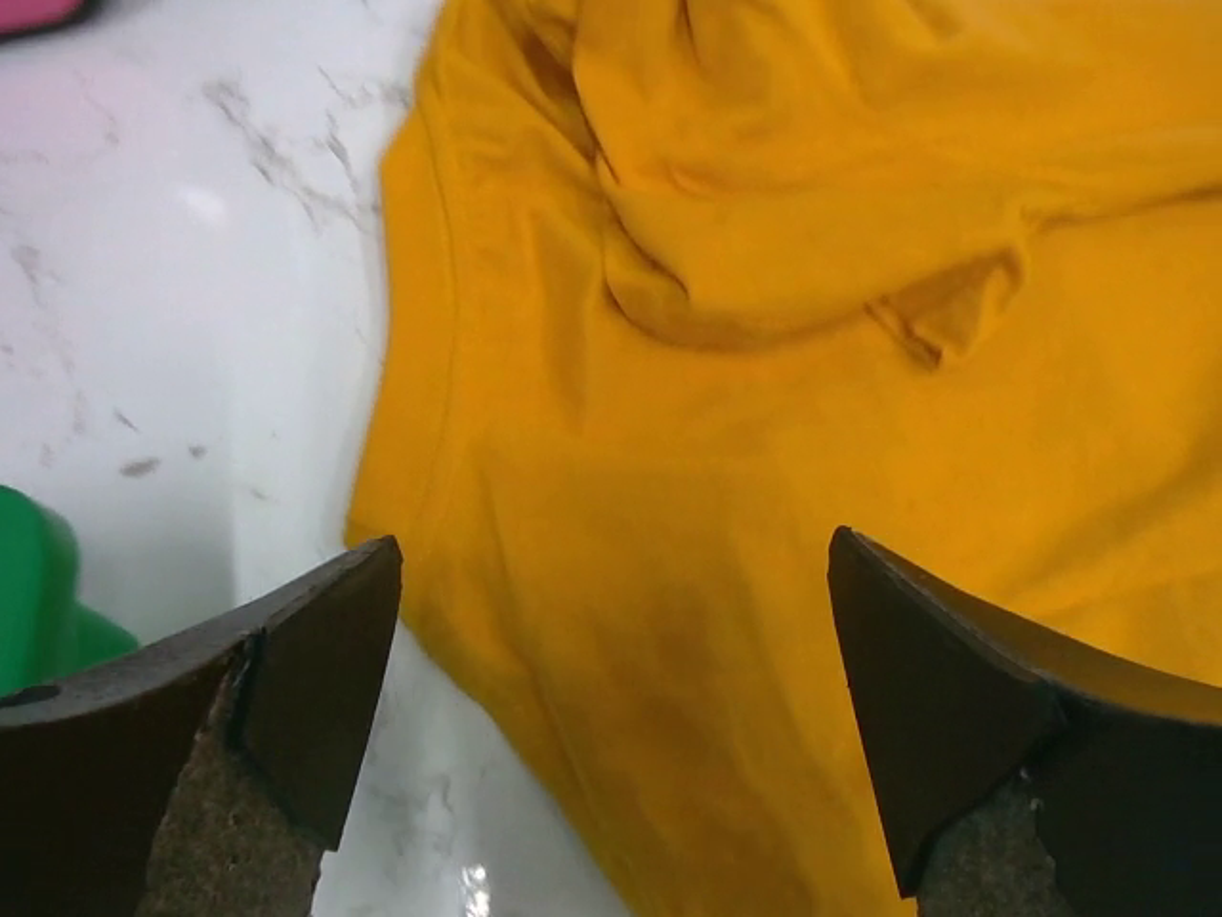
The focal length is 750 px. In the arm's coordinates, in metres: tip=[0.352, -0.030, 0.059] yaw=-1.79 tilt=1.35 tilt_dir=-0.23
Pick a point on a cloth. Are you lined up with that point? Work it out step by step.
Cloth: pixel (757, 276)
Where the gripper would land if lowered straight down: (613, 604)
Offset right in the picture ≈ 0.038 m
Offset up in the picture ≈ 0.081 m
Picture right, in the arm's axes = (cos(yaw), sin(yaw)) = (cos(-1.79), sin(-1.79)) = (-0.217, -0.976)
Picture up, in the arm's axes = (-sin(yaw), cos(yaw)) = (0.976, -0.217)
Move = offset right · picture right + offset up · picture up = 0.038 · (-0.217, -0.976) + 0.081 · (0.976, -0.217) = (0.071, -0.055) m
Target = tip + move = (0.352, -0.030) + (0.071, -0.055) = (0.423, -0.085) m
Distance to move = √(0.071² + (-0.055)²) = 0.090 m
Lined up (within 0.02 m)? 0.090 ≥ 0.02, so no
